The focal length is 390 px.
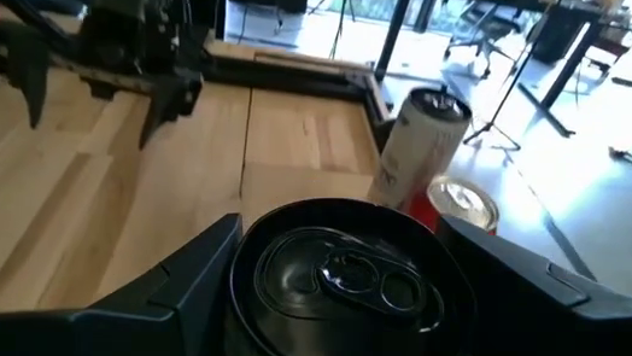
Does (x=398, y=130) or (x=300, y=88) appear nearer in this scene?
(x=398, y=130)

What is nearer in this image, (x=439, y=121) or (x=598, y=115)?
(x=439, y=121)

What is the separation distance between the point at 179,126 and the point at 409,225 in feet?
1.692

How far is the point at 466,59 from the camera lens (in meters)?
3.623

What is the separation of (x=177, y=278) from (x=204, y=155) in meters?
0.476

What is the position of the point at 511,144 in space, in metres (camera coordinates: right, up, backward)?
(1.284, 0.222, -2.556)

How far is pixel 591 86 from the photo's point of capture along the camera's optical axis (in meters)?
3.677

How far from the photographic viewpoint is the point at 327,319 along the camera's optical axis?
7.9 centimetres

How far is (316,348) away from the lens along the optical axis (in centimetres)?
7.5

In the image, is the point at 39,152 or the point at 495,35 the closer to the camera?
the point at 39,152

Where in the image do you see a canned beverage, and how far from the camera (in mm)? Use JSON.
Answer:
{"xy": [340, 284], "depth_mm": 84}

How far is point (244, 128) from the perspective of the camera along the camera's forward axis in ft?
1.928

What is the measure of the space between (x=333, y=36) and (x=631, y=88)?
306.0cm

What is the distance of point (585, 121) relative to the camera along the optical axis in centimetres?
308.4

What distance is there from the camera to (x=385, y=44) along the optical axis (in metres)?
2.717

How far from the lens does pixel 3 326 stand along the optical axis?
0.034 m

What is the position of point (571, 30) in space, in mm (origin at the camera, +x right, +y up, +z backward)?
(2159, 1246, -3253)

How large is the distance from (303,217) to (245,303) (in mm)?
28
